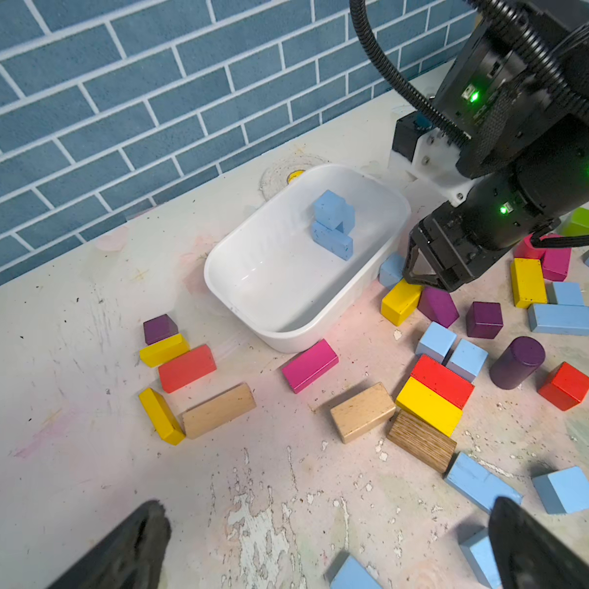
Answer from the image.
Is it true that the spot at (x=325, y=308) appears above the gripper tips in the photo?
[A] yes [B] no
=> [A] yes
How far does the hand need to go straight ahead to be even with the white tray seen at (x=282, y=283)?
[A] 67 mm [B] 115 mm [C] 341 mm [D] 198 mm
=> [C] 341 mm
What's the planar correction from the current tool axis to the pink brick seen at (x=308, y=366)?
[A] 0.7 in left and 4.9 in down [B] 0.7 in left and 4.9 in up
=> [A] 0.7 in left and 4.9 in down
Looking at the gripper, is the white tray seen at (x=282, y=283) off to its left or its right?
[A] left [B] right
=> [A] left
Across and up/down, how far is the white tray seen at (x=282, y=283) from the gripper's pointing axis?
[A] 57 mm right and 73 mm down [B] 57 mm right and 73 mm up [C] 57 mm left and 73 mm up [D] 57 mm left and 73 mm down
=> [D] 57 mm left and 73 mm down
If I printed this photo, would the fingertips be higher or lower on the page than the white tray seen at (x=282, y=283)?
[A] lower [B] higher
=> [A] lower
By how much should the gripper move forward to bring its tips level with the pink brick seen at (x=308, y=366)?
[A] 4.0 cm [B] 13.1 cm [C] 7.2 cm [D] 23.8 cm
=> [D] 23.8 cm
